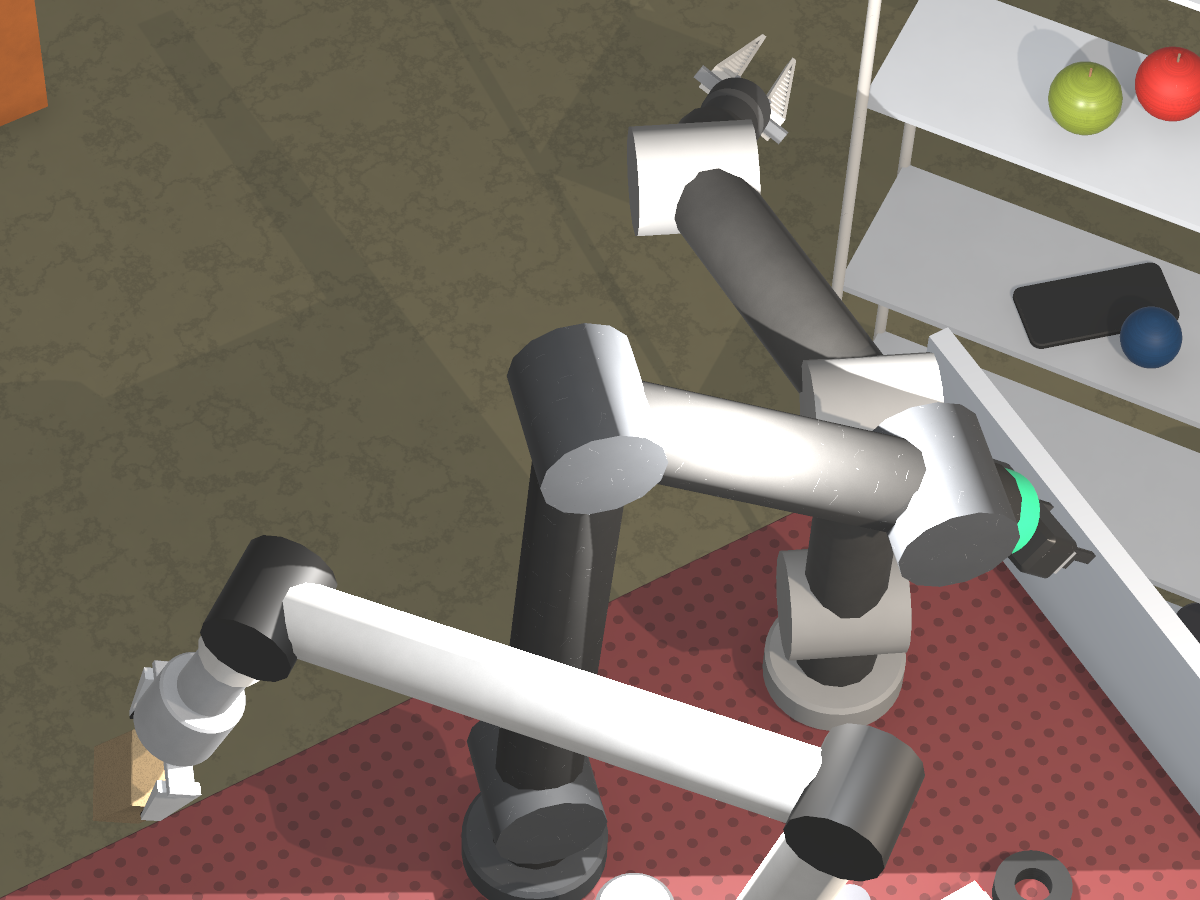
Determine whether the box at (123, 779) is positioned farther from the camera than the surface at (357, 115).

Nope

Determine whether the surface at (863, 679) is positioned farther from the camera than the surface at (521, 109).

Nope

Determine whether the surface at (377, 426) is positioned farther from the camera than the surface at (739, 698).

Yep

Where along the depth axis is the surface at (493, 818), counting from the camera? Tell me briefly.

3.24 metres or so.

Not the pixel distance, the real one: how far is the box at (123, 779) from the surface at (521, 109)? Tell me briefly.

About 2.08 metres, straight-line.

Could you estimate how far the surface at (858, 689) is from the camera? Tell me briefly.

The camera is 3.43 metres from the surface at (858, 689).

